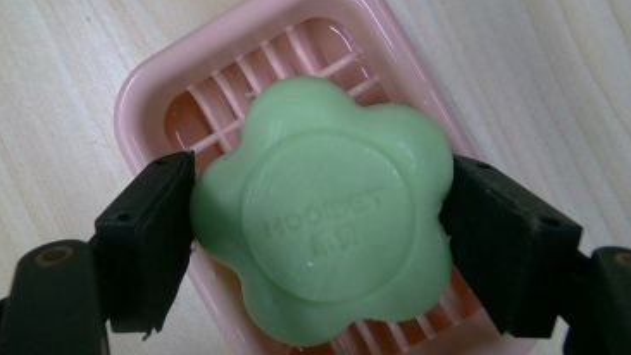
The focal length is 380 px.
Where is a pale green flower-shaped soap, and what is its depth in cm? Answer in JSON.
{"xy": [316, 204], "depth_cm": 6.8}
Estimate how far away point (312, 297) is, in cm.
6.8
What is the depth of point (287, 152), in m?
0.069
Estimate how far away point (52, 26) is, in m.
0.141
